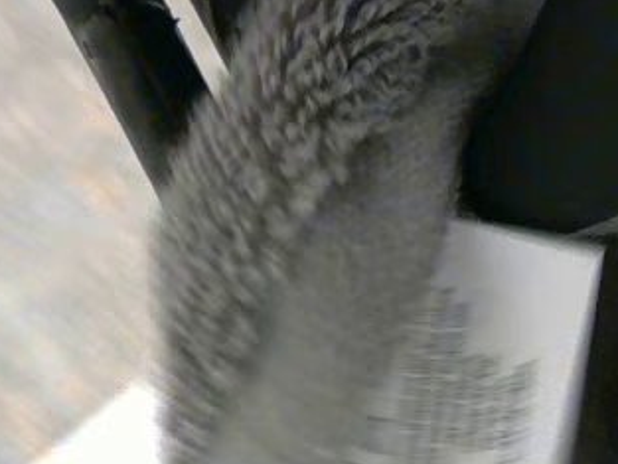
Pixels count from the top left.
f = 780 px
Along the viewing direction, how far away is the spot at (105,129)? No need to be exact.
approx. 64cm
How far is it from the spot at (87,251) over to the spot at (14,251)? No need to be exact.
approx. 5cm
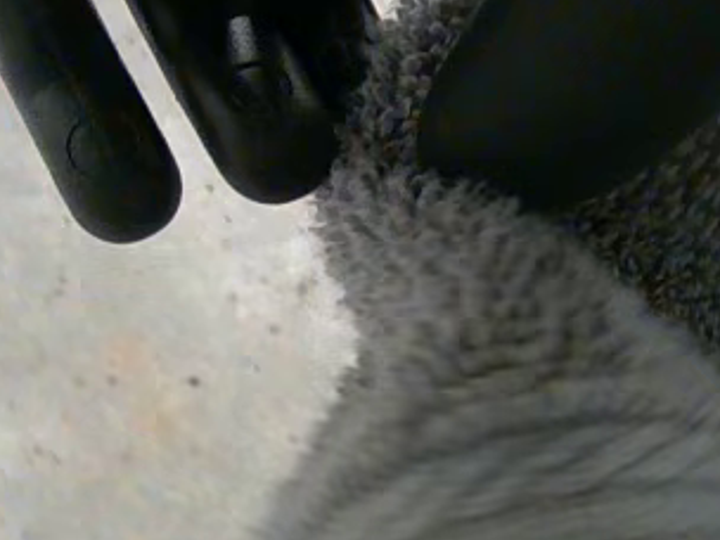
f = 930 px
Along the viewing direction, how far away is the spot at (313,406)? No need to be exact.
approx. 63cm
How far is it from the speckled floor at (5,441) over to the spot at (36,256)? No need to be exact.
approx. 14cm
